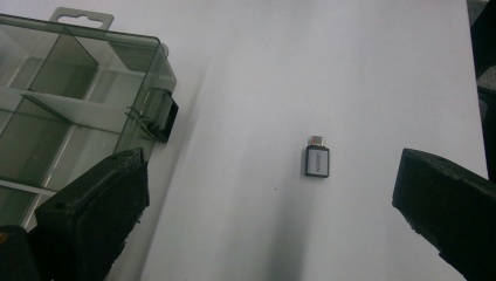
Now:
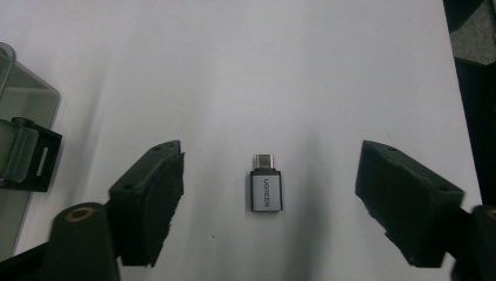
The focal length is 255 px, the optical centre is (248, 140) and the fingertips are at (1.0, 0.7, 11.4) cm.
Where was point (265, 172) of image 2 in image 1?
[318, 148]
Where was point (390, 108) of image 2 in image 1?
[418, 115]
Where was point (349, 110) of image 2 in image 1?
[384, 112]
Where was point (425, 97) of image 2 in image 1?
[448, 110]
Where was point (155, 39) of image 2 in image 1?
[242, 48]
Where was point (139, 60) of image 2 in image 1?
[230, 62]
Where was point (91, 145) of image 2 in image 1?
[194, 117]
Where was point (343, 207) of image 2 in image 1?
[374, 181]
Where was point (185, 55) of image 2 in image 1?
[263, 62]
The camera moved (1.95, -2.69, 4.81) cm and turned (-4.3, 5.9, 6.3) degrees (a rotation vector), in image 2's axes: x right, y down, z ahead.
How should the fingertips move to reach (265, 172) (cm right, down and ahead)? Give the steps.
Same point in image 1: (318, 148)
Lens distortion: small
Corrected for the turn = (318, 148) rotated by (4.3, -5.9, -6.3) degrees = (290, 123)
Shift in y = 123 - 172 = -49 px
Pixels from centre = 123 - 140 = -17 px
Depth = (focal length × move down - pixels from centre × move ahead) / shift = (255 × (-2.69) - (-17) × 4.81) / (-49) = (-685.95 - (-81.77)) / (-49) = -604.18 / (-49) = 12.3 cm
Right of the camera = (x - centre x) × depth / focal length = (265 - 248) × 12.3 / 255 = 0.8 cm
Down from the camera = (y - centre y) × depth / focal length = (172 - 140) × 12.3 / 255 = 1.5 cm
Offset = (right, down, depth) - fingertips = (0.8, 1.5, 12.3) - (1.0, 0.7, 11.4) = (-0.2, 0.8, 0.9) cm
Would the fingertips close on that exact spot? maybe
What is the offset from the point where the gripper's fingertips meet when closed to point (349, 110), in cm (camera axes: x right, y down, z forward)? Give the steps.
Same point in image 1: (384, 112)
Lens distortion: small
Corrected for the turn = (384, 112) rotated by (4.3, -5.9, -6.3) degrees = (349, 81)
Shift in y = 81 - 110 = -29 px
Pixels from centre = 81 - 140 = -59 px
Depth = (focal length × move down - pixels from centre × move ahead) / shift = (255 × (-2.69) - (-59) × 4.81) / (-29) = (-685.95 - (-283.79)) / (-29) = -402.16 / (-29) = 13.9 cm
Right of the camera = (x - centre x) × depth / focal length = (349 - 248) × 13.9 / 255 = 5.5 cm
Down from the camera = (y - centre y) × depth / focal length = (110 - 140) × 13.9 / 255 = -1.6 cm
Offset = (right, down, depth) - fingertips = (5.5, -1.6, 13.9) - (1.0, 0.7, 11.4) = (4.5, -2.3, 2.5) cm
Would the fingertips close on that exact spot? no
